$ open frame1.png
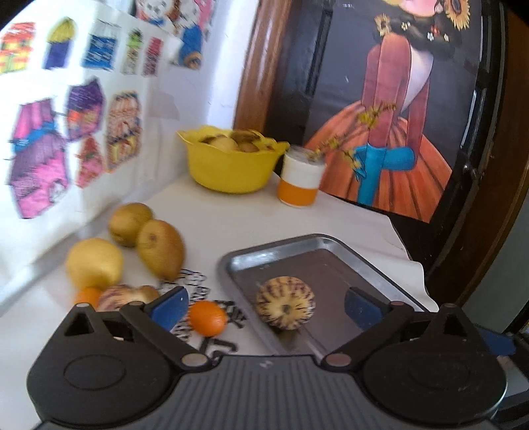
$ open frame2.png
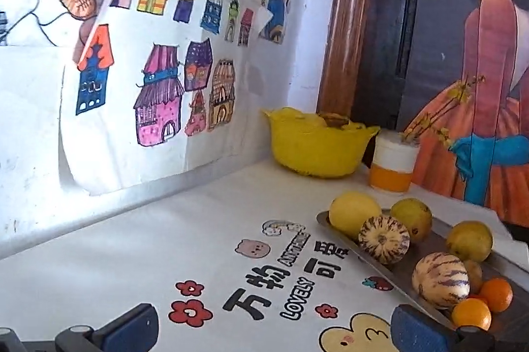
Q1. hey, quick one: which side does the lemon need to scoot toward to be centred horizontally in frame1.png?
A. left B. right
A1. B. right

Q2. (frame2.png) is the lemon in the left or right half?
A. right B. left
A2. A. right

